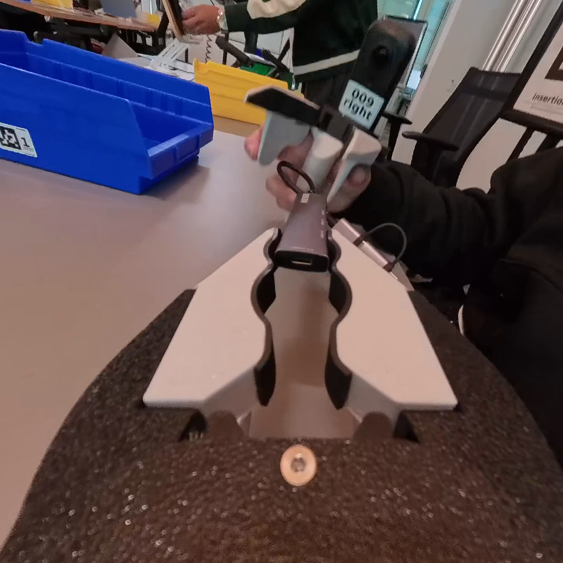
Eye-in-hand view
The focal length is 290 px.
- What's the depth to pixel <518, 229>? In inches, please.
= 13.5
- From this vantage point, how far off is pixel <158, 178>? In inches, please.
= 14.8
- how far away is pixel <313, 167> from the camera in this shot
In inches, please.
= 10.4
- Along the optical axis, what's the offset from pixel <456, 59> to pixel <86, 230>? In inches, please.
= -112.2
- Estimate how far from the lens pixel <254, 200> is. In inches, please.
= 16.1
